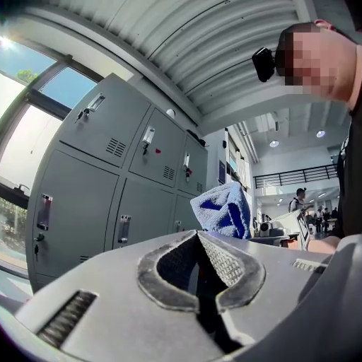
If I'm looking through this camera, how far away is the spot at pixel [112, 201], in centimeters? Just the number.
37.8
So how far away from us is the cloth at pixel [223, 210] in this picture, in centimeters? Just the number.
11.3
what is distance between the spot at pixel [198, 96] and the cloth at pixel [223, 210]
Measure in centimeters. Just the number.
181.6
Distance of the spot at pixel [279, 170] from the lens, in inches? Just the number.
161.2
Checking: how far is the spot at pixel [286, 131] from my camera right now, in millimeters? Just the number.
3187
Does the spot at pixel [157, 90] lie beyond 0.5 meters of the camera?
yes
